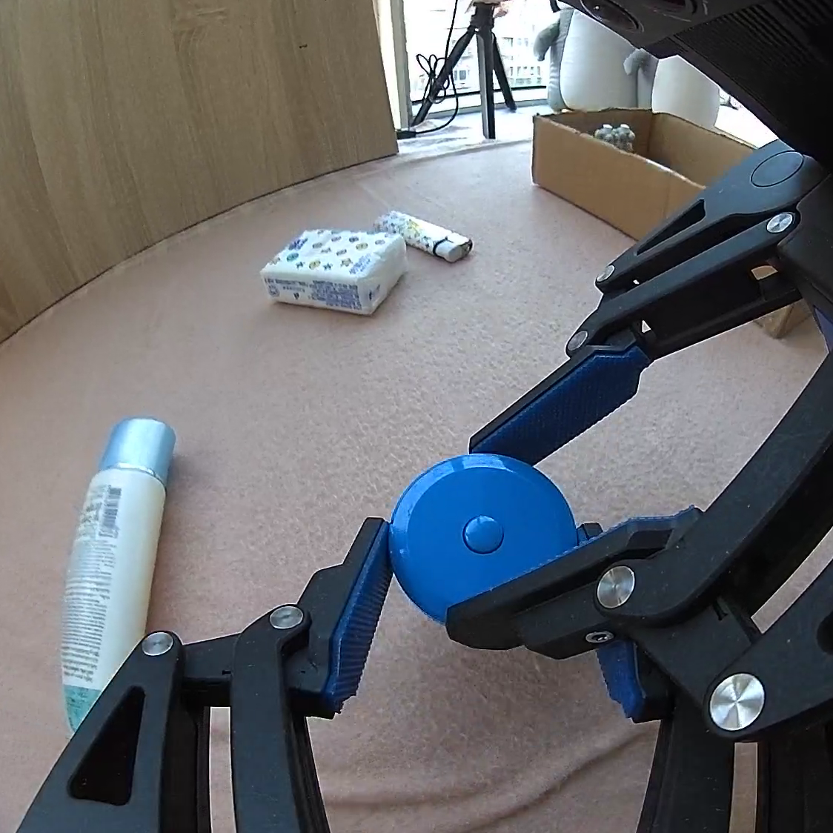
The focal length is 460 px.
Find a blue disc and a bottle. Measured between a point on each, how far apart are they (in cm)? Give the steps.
Blue disc: at (478, 520), depth ≈ 11.0 cm
Bottle: at (107, 584), depth ≈ 11.4 cm
Offset in the image plane ≈ 13.9 cm
Depth offset = 11.4 - 11.0 = 0.4 cm
Total distance = √(offset in the image plane² + depth offset²) = √(13.9² + 0.4²) = 13.9 cm
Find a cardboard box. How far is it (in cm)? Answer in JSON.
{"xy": [638, 189], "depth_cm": 26.9}
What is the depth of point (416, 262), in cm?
28.2
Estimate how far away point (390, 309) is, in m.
0.249
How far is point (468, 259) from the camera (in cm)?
28.2
